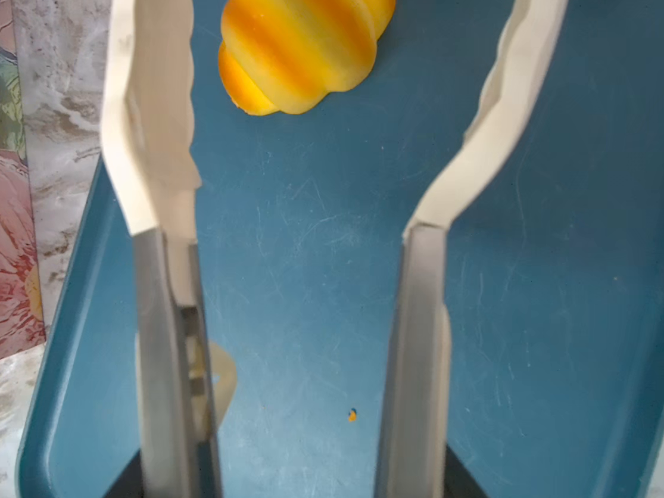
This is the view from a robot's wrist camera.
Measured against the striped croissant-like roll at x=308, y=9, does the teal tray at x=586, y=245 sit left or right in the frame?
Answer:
right
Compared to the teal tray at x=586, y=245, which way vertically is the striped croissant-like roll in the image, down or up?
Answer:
up
